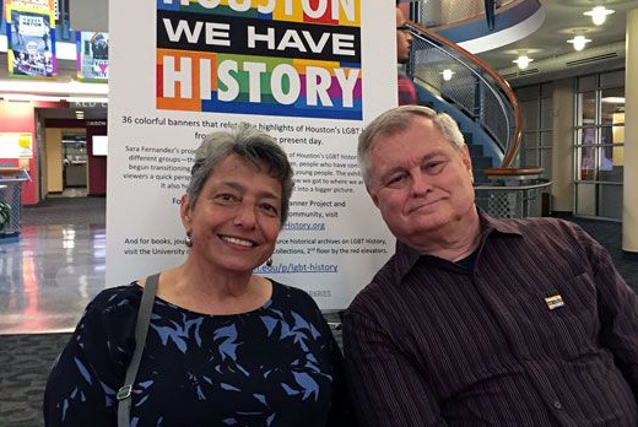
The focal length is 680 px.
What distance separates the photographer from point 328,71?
2132mm

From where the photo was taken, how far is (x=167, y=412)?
138cm

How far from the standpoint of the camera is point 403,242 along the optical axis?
1801 mm

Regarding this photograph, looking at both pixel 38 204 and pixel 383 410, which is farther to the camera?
pixel 38 204

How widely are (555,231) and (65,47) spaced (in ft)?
58.5

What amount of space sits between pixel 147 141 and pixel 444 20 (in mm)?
12571

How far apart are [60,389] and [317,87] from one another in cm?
116

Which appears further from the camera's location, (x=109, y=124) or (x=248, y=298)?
(x=109, y=124)

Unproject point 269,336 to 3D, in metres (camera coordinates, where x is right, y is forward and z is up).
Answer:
(-0.11, 1.53, -0.27)

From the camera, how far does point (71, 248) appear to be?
10.3 m

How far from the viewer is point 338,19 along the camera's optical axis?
2.15m

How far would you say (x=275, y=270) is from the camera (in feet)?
6.98

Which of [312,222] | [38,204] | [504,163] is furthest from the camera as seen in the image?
[38,204]

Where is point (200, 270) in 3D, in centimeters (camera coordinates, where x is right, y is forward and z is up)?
(-27, 157, -13)

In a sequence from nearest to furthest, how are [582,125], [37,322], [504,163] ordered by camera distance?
[37,322]
[504,163]
[582,125]

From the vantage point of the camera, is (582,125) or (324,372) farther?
(582,125)

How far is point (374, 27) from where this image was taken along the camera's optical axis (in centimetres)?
219

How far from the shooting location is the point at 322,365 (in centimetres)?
156

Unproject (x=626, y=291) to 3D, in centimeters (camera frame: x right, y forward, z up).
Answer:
(80, 175, -20)

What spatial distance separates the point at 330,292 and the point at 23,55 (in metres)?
15.5

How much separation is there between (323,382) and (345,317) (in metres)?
0.20

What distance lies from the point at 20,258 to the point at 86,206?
1104 centimetres

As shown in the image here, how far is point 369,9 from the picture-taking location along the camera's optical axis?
2182mm
